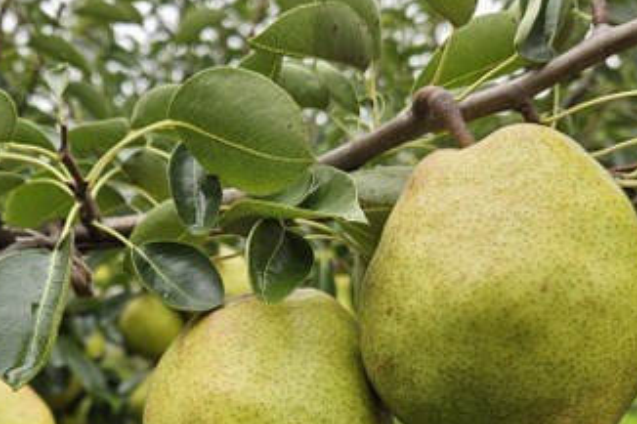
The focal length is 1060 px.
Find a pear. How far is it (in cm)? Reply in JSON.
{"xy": [512, 301], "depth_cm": 30.6}
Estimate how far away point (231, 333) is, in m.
0.360
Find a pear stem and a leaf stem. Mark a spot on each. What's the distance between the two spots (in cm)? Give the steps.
Pear stem: at (444, 114), depth ~ 35.7 cm
Leaf stem: at (126, 143), depth ~ 36.9 cm
Gap in the image plane ~ 10.9 cm
Depth gap = 36.9 - 35.7 = 1.2 cm
Total distance = sqrt(gap in the image plane**2 + depth gap**2) = sqrt(10.9**2 + 1.2**2) = 11.0 cm
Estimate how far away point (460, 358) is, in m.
0.314
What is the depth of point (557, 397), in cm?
31.5
